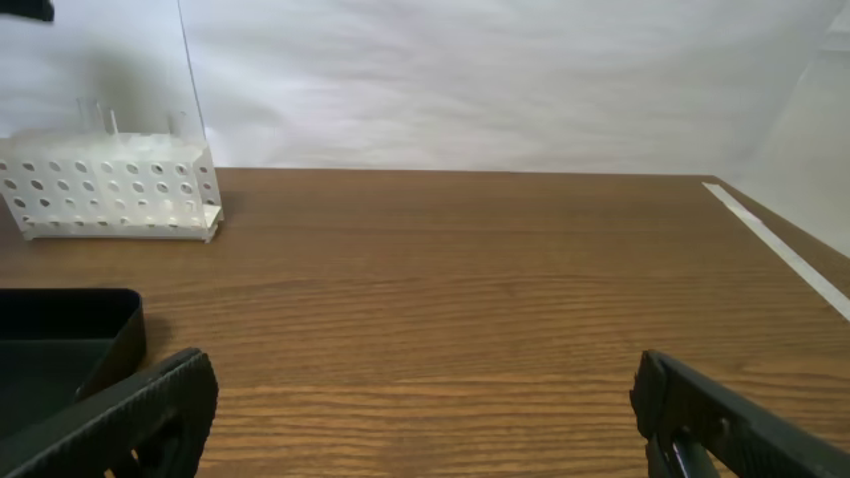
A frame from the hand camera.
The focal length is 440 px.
Input: How much left-right adjustment before the fingers are lined up with the tray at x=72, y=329? Answer in a sentence.
Output: Laterally, the tray lies away from the gripper tips by 26.2 cm to the left.
Input: Is the gripper going to be short of the tray even after moving 40 cm in the direction it points?
Output: No.
